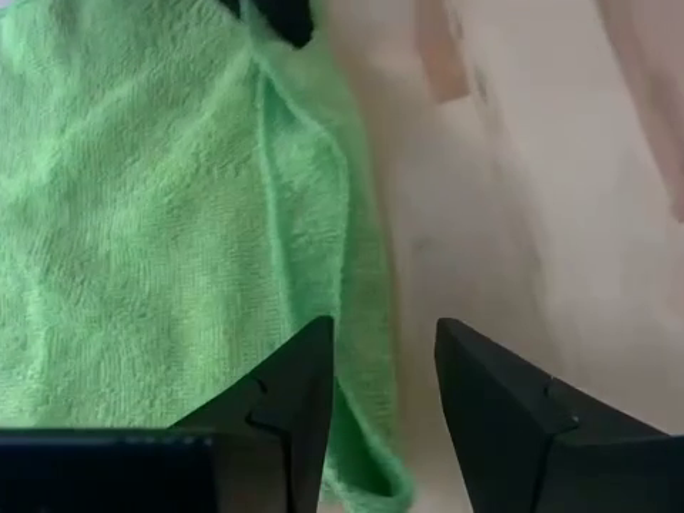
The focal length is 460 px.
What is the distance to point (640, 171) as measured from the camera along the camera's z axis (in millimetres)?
138

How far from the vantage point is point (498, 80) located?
0.154 metres

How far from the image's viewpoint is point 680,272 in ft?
0.464

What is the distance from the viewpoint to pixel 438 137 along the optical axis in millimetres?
150

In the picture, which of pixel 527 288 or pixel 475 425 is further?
pixel 527 288

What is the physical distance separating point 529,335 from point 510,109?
74 millimetres

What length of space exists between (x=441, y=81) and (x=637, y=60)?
0.062 metres

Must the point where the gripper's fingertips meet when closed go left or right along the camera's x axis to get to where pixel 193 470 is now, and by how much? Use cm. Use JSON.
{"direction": "left", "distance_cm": 2.4}

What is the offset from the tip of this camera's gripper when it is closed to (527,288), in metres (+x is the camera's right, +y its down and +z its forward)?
(0.045, -0.010, 0.031)

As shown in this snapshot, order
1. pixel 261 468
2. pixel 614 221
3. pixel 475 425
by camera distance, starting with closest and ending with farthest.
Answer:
pixel 261 468
pixel 475 425
pixel 614 221

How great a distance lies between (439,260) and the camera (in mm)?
142

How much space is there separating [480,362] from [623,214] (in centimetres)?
9.0

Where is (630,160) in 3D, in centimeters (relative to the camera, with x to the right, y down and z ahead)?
(8.9, -3.0, 14.0)

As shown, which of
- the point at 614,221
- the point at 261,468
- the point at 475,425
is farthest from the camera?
the point at 614,221

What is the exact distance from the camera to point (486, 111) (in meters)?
0.151

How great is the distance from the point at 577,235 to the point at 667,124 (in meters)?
0.045

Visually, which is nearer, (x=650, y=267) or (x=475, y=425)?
(x=475, y=425)

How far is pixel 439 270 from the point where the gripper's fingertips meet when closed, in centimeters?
4.1

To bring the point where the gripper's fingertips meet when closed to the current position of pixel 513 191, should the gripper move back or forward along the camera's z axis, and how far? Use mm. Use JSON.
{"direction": "forward", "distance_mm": 32}

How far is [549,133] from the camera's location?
14.6cm

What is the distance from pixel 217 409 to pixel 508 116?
13.0 centimetres

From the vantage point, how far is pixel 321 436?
86 millimetres

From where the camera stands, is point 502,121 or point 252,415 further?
point 502,121

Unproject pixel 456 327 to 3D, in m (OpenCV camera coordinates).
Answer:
(0.025, 0.015, 0.100)

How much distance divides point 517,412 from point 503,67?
0.127m

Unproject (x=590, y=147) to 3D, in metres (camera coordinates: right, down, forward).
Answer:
(0.078, -0.034, 0.143)

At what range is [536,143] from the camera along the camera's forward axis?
0.145m
